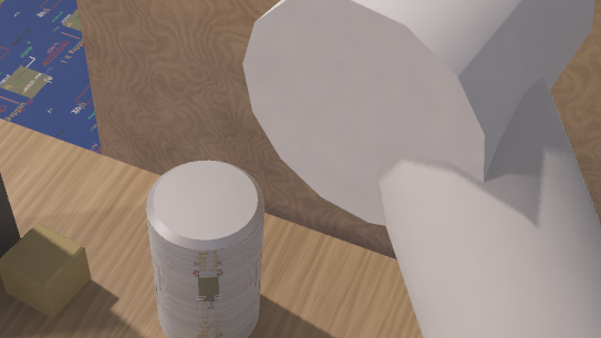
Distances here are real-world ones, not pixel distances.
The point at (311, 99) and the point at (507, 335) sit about 0.113 m from each other.
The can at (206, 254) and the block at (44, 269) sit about 0.135 m from each other.
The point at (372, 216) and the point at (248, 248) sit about 0.152 m from each other.
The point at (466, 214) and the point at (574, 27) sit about 0.101 m from each other.
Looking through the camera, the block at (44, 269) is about 0.543 m away.
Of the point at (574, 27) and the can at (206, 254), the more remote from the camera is the can at (206, 254).
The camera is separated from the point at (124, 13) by 0.739 m.
